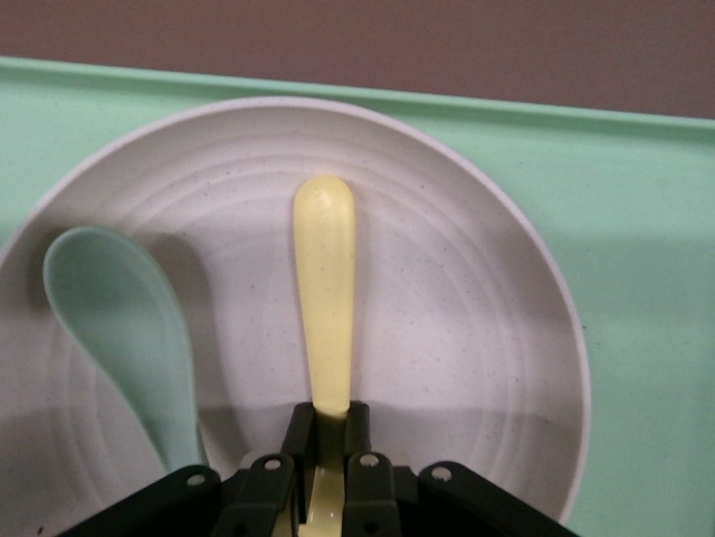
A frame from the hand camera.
For the teal-green spoon at column 117, row 324 to get to the fork at column 325, row 280, it must be dragged across the image to the right.
For the teal-green spoon at column 117, row 324 to get to the plate at column 469, row 336, it must be dragged across the image to the right.
